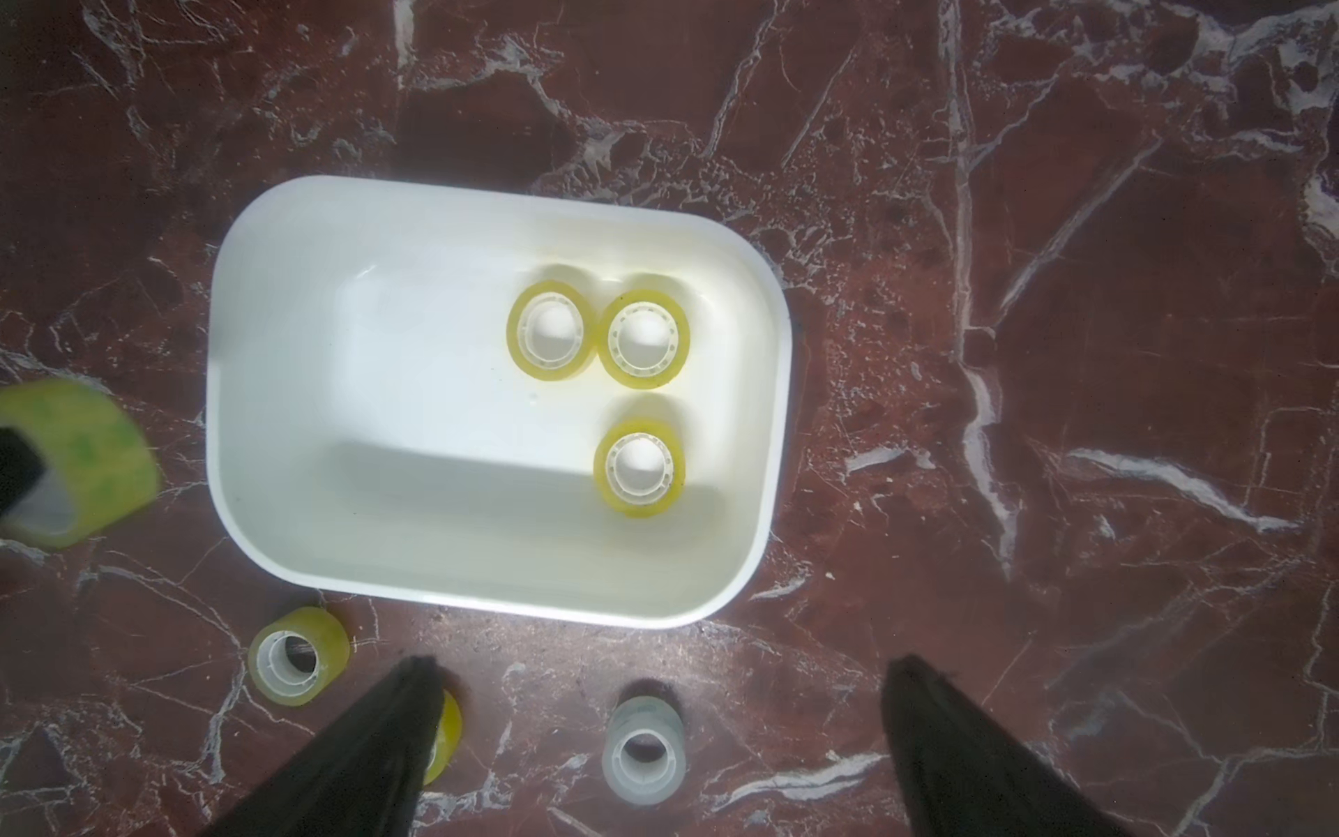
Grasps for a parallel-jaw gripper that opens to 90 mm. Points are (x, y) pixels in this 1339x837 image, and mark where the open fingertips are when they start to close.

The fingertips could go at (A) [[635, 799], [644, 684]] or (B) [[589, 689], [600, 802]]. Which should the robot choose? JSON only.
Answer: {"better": "A", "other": "slips"}

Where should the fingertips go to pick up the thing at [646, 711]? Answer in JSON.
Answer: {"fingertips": [[587, 737], [702, 747]]}

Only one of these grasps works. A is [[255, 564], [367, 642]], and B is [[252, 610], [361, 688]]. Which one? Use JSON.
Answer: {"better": "B", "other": "slips"}

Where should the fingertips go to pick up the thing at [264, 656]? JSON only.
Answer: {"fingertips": [[272, 600], [342, 697]]}

